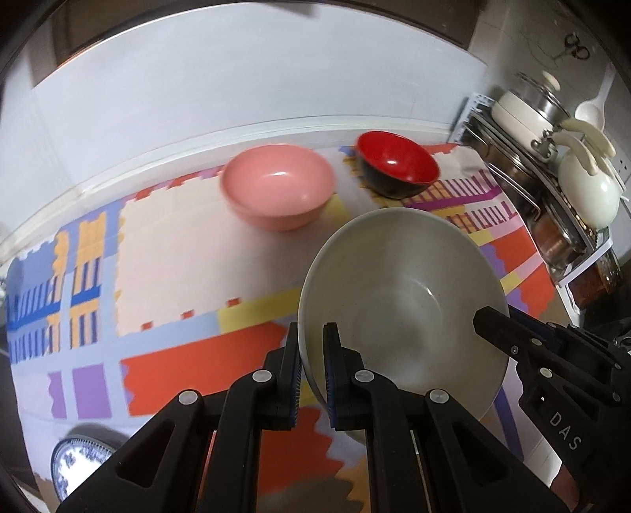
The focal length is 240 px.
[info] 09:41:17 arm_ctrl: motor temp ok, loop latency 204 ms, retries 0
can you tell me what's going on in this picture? a black gripper is at a big pale bowl on a colourful patterned mat, with a couple of smaller bowls behind it and a rack of pots and kitchenware on the right.
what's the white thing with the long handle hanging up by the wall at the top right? it looks like a spoon or ladle.
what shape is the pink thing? it's round.
Which is the more faraway one, the pink bowl at [278, 189] or the grey bowl at [402, 300]? the pink bowl
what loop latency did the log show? 204 ms
